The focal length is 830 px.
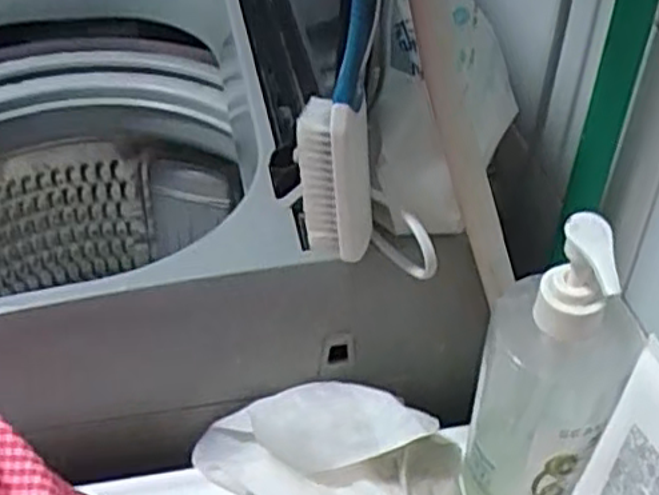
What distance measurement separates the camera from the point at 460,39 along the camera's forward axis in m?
0.485

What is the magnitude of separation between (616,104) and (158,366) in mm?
300

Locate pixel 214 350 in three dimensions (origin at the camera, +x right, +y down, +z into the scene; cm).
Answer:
(-6.7, 6.0, 49.1)

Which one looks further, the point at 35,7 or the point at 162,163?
the point at 162,163

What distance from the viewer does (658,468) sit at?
13.73 inches

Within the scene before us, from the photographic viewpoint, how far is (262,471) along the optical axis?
48.2 centimetres

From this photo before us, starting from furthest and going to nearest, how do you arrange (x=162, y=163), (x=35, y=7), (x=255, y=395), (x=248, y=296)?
1. (x=162, y=163)
2. (x=35, y=7)
3. (x=255, y=395)
4. (x=248, y=296)

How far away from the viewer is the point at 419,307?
1.611 ft

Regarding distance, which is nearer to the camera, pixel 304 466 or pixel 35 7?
pixel 304 466

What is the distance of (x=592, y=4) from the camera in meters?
0.481

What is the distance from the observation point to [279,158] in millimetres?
532

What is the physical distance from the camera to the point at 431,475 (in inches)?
19.80

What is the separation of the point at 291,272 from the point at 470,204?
4.14 inches

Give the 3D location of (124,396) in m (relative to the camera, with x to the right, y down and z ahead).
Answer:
(-0.121, 0.088, 0.499)

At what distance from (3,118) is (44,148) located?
4.47 inches

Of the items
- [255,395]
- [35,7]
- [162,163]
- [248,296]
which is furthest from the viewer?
[162,163]

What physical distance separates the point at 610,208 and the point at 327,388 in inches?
7.91

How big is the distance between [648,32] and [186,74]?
528 mm

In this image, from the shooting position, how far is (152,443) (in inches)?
20.66

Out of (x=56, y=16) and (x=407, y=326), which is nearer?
(x=407, y=326)

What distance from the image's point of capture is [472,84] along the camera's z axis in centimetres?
48.6

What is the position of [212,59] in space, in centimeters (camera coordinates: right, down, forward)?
(-11.6, -18.8, 82.0)
